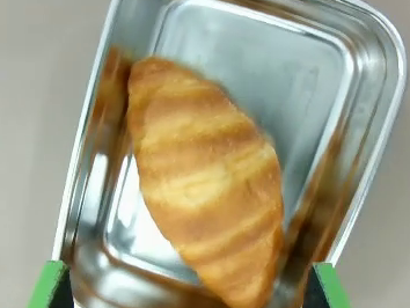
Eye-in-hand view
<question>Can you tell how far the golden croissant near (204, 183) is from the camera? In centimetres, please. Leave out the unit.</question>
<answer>18.3</answer>
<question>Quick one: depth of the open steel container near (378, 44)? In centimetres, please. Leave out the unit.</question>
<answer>16.6</answer>
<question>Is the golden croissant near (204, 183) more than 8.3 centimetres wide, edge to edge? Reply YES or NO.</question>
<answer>NO.</answer>
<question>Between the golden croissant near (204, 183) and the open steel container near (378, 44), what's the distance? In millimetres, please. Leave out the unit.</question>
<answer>97</answer>
